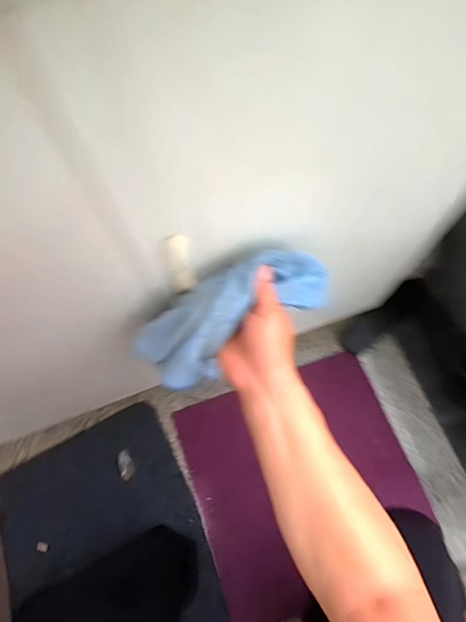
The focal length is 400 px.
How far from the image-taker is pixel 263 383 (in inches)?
13.80

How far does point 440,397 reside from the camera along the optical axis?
86.0 centimetres

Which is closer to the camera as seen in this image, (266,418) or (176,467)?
(266,418)

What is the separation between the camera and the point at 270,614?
2.347 feet

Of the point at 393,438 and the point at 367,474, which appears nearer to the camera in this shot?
the point at 367,474

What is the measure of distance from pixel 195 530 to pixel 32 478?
0.35m

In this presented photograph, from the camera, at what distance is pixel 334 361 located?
0.84m

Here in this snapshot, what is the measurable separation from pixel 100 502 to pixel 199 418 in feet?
0.82

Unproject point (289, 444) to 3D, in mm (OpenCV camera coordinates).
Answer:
(48, 113, 335)

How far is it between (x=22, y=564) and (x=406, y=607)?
0.74 meters

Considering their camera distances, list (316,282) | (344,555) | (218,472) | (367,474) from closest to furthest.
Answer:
(344,555) < (316,282) < (367,474) < (218,472)

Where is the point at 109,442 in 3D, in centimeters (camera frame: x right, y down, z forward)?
(-25.7, 27.5, 82.6)

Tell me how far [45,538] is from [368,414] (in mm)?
674

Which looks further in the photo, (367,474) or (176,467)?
(176,467)

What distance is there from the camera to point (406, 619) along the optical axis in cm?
27.2

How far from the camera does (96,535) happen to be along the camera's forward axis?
75.5cm

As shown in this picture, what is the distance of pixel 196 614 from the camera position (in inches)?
27.73

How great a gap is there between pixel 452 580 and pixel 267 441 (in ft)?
0.96

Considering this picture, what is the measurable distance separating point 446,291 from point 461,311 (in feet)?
0.17

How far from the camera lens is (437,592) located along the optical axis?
1.425ft

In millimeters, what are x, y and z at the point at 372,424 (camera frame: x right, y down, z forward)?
(275, 224, 783)

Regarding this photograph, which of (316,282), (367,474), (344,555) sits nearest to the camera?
(344,555)

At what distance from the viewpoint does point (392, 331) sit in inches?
36.34
